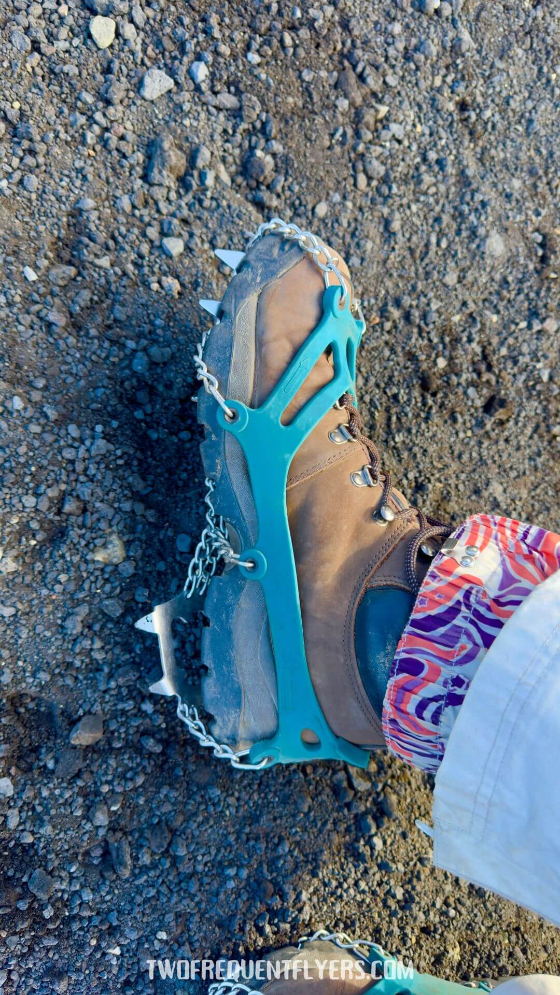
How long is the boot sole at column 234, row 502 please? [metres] 0.261 m
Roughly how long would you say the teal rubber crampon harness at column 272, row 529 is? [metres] 0.272 m
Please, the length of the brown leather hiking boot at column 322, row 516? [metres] 0.257 m
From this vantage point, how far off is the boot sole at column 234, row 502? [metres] 0.452 m
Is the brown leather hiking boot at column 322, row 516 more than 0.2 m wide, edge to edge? no
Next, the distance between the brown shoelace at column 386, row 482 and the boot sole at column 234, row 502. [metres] 0.081 m
